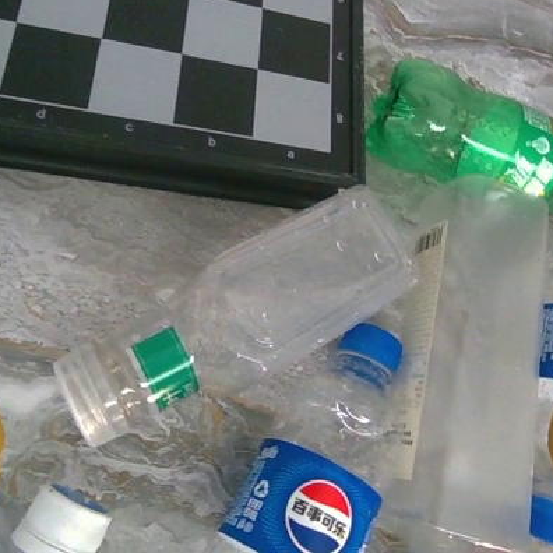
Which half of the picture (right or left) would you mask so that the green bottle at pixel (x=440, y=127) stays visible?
left
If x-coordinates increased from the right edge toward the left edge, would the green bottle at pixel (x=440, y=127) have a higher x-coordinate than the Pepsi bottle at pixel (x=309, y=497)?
no
